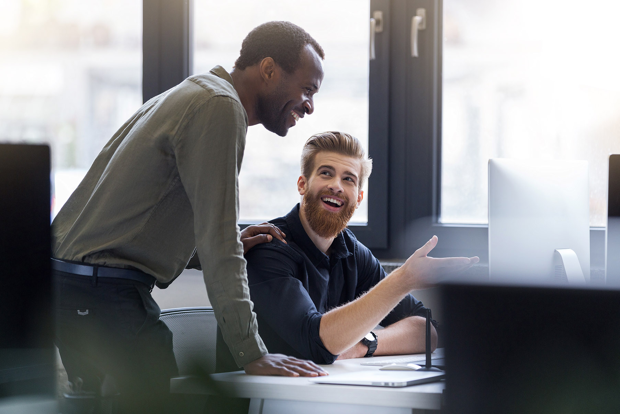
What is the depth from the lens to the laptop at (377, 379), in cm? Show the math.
Opposite edges: (311, 378), (438, 380)
True size across the view ≈ 24.7 cm
Size in pixels = sqrt((438 - 311)^2 + (380 - 378)^2) = 127 px
Focal length ≈ 1550 px
Depth = focal length * true size / size in pixels = 1550 * 24.7 / 127 = 301.5 cm
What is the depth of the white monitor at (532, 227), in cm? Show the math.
Opposite edges: (539, 160), (539, 282)
True size across the view ≈ 26.5 cm
Size in pixels = 282 - 160 = 122 px
Depth = focal length * true size / size in pixels = 1550 * 26.5 / 122 = 336.7 cm
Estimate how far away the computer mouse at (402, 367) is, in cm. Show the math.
Opposite edges: (380, 368), (421, 367)
True size across the view ≈ 8.2 cm
Size in pixels = sqrt((421 - 380)^2 + (368 - 367)^2) = 41 px
Depth = focal length * true size / size in pixels = 1550 * 8.2 / 41 = 310.0 cm
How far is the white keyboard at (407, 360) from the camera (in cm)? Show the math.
Opposite edges: (360, 364), (444, 362)
True size across the view ≈ 17.7 cm
Size in pixels = sqrt((444 - 360)^2 + (364 - 362)^2) = 84 px
Depth = focal length * true size / size in pixels = 1550 * 17.7 / 84 = 326.6 cm
